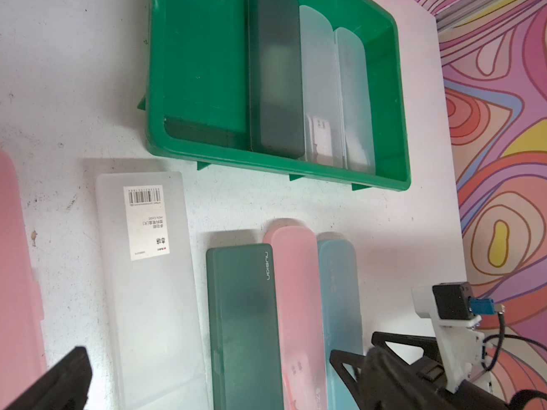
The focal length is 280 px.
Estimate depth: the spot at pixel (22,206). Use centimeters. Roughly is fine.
18
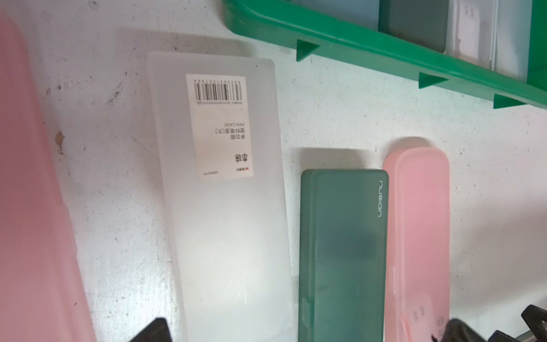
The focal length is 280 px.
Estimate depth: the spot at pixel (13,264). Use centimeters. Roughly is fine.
15
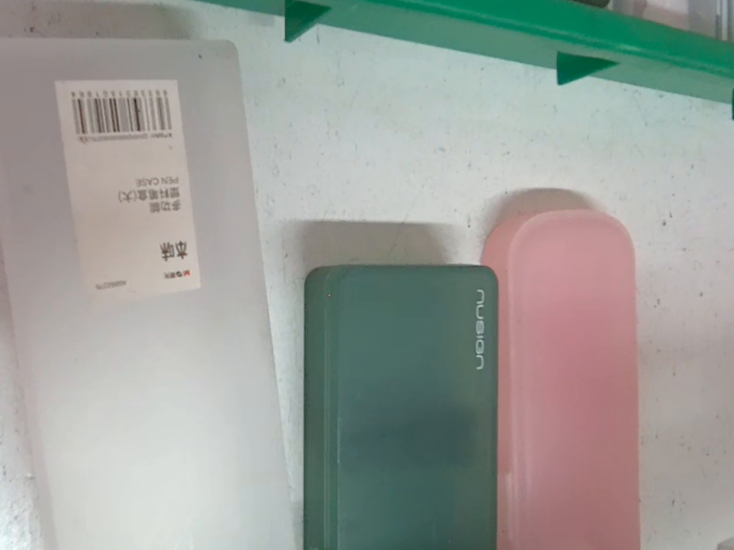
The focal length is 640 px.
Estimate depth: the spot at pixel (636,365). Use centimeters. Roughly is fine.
32
